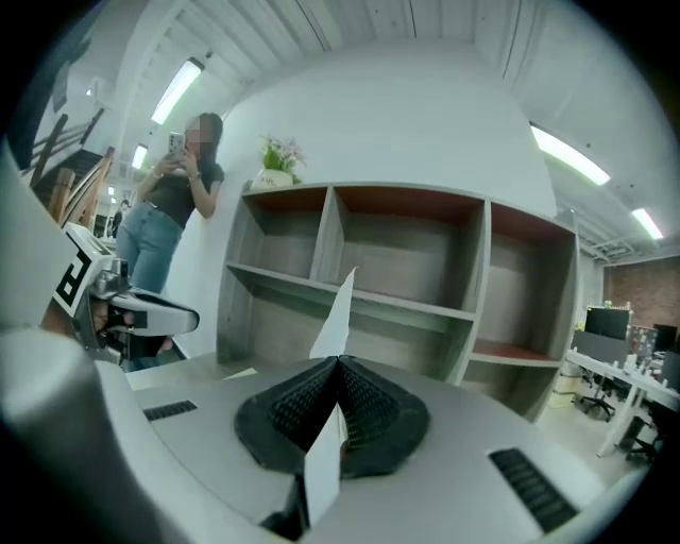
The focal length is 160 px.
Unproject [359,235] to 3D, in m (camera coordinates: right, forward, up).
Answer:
(0.052, 0.434, 0.106)

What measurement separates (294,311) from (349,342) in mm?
188

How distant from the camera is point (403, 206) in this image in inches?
13.61

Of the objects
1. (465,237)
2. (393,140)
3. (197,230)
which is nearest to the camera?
(465,237)

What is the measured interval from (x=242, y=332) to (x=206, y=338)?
0.35 meters

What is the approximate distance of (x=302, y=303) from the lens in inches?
18.44

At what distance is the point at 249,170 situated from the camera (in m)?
0.63

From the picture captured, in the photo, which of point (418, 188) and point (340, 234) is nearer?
point (418, 188)

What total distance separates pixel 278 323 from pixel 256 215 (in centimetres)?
37.1

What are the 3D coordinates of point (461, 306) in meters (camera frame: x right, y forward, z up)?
(0.249, 0.281, -0.068)

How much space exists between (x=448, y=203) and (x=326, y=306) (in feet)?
1.28

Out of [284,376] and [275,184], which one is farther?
[275,184]

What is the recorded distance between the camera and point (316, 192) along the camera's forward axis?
35.9cm

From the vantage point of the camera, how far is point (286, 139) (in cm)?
37.2

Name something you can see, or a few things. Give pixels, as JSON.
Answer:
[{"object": "sheet", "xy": [336, 316]}]

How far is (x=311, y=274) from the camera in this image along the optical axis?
32.2cm

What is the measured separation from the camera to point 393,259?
0.40 meters

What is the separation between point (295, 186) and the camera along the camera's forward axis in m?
0.35
